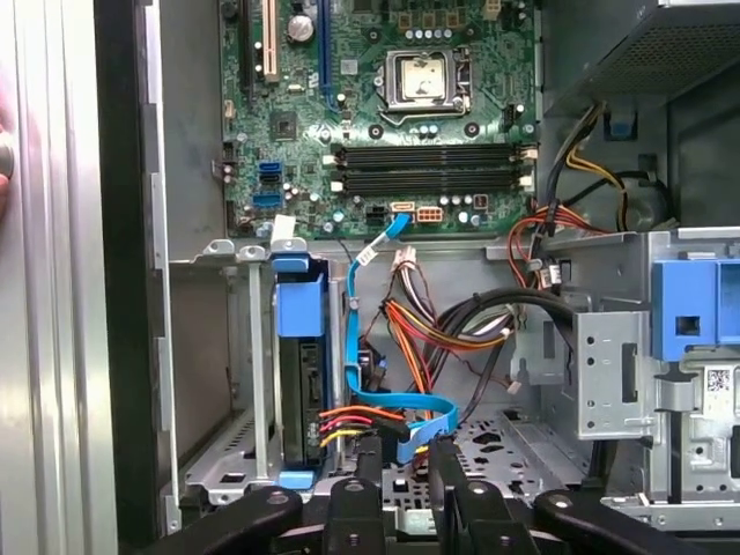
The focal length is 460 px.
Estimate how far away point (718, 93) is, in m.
0.31
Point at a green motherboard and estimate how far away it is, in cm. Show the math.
Location: (371, 110)
Edges: (223, 119), (535, 119)
Size in pixels = 535 − 223 = 312 px
Actual size ≈ 24.7 cm
Depth = focal length × actual size ÷ size in pixels = 460 × 24.7 ÷ 312 = 36.4 cm
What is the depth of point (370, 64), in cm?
36.0
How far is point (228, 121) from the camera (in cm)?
36.3
